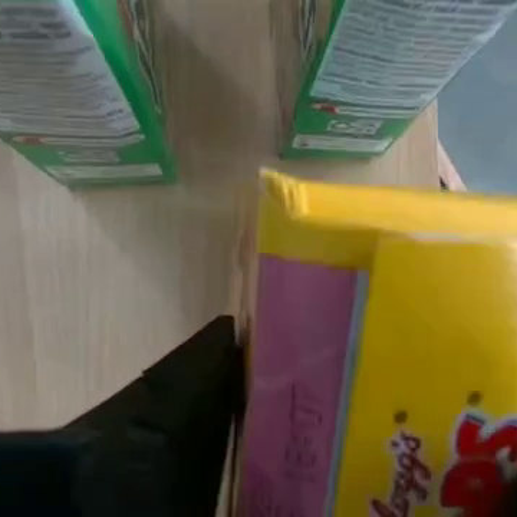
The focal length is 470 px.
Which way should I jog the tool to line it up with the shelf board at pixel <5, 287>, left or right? left
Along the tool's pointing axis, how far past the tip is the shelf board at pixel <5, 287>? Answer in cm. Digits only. 5.5
